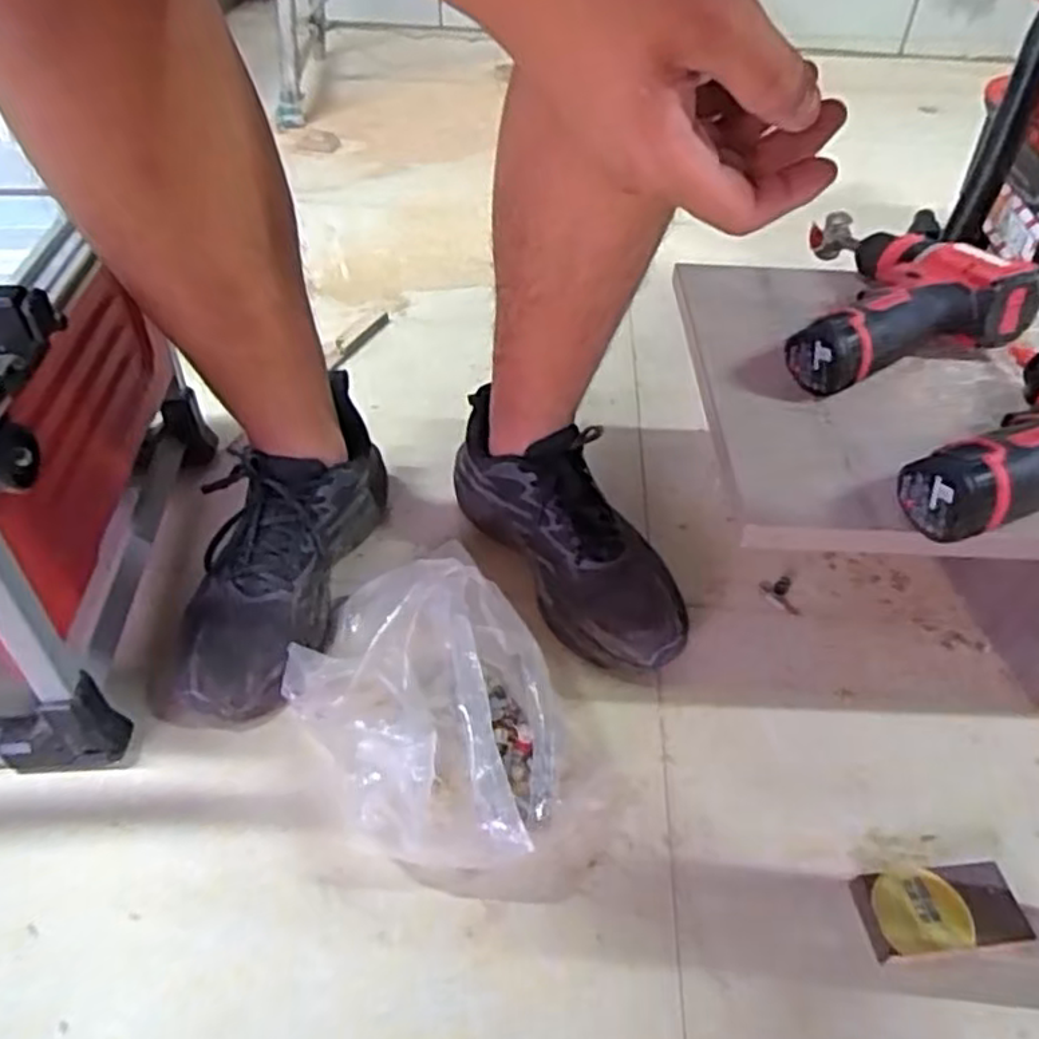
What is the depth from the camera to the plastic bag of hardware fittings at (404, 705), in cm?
55.9
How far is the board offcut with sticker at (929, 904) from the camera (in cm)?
50.3
